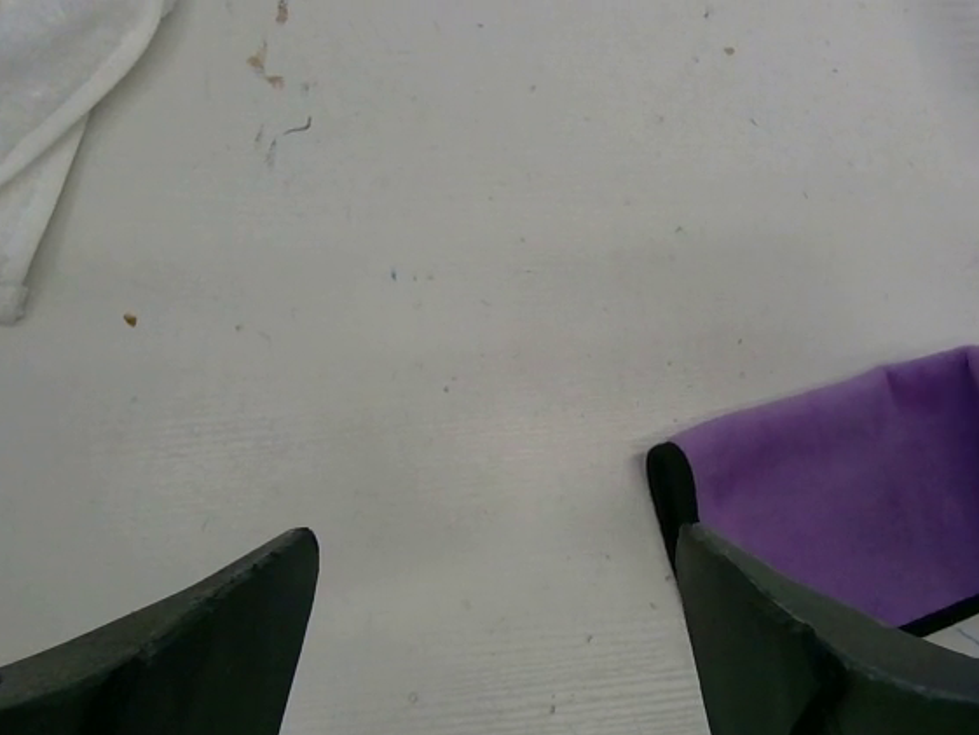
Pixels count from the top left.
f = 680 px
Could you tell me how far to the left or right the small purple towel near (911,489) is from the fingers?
21.4 cm right
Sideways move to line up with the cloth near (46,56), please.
21.4 cm left
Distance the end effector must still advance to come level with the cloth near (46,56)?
roughly 25.0 cm
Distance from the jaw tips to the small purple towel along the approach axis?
roughly 13.6 cm
